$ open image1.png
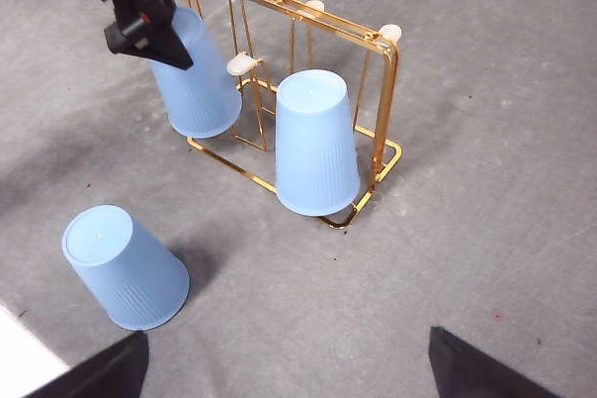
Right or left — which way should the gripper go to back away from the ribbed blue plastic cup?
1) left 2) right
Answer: 2
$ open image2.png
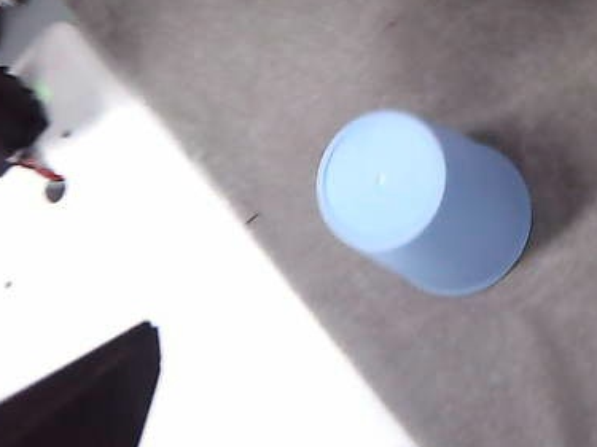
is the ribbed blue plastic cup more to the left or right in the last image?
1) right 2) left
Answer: 1
